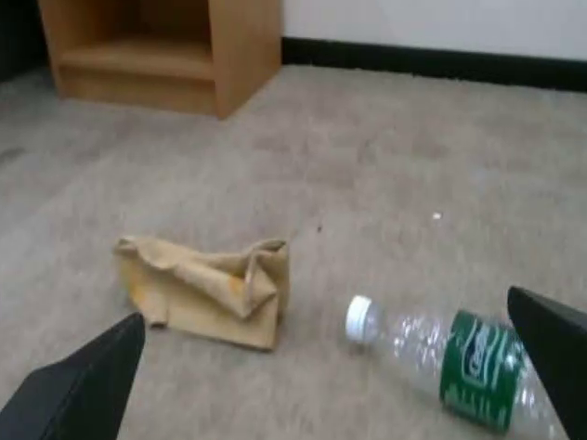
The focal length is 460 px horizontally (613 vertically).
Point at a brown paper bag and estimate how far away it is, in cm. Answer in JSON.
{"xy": [222, 296], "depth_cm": 42.2}
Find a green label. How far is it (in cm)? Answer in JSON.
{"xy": [482, 368], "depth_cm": 33.9}
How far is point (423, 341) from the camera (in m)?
0.391
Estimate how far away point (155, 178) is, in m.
0.691
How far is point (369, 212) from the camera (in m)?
0.605
